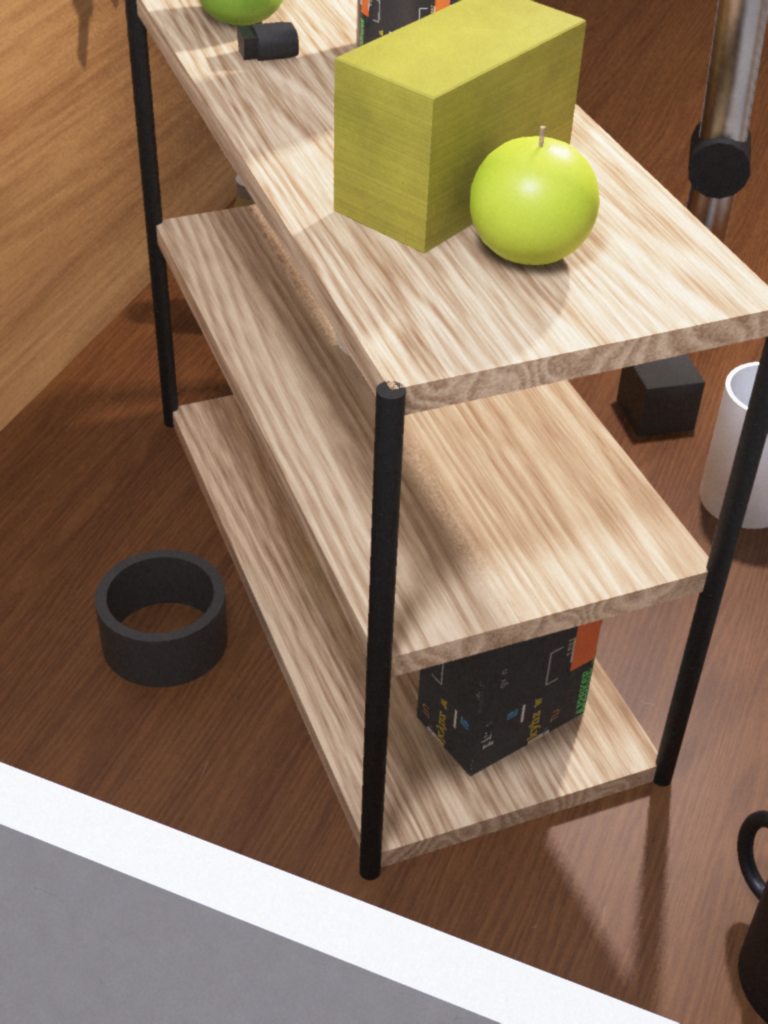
[request] Is the block seen at [661, 395] farther from the camera than the plug seen at [268, 41], or is it the other way around?
A) the plug B) the block
[reply] B)
[request] What's the range from the camera to the surface at [491, 410]?
A) 36 inches B) 18 inches
[reply] A)
[request] Tell me the distance from the camera to the surface at [706, 127].
A) 47 inches B) 72 inches C) 111 inches D) 31 inches
[reply] A)
[request] does the camera sit more than 100 inches from the surface at [702, 211]
A) No B) Yes
[reply] A)
[request] What's the distance from my viewpoint to the surface at [208, 586]?
A) 40 inches B) 25 inches
[reply] A)
[request] depth of the surface at [363, 1021]
A) 17 inches B) 31 inches
[reply] A)
[request] How far into the scene is the surface at [78, 597], counting from the camera?
A) 66 inches B) 26 inches C) 42 inches
[reply] C)
[request] Estimate, in the real 3D scene, the distance from the plug seen at [268, 41] to the surface at [702, 211].
A) 37 inches B) 20 inches
[reply] B)
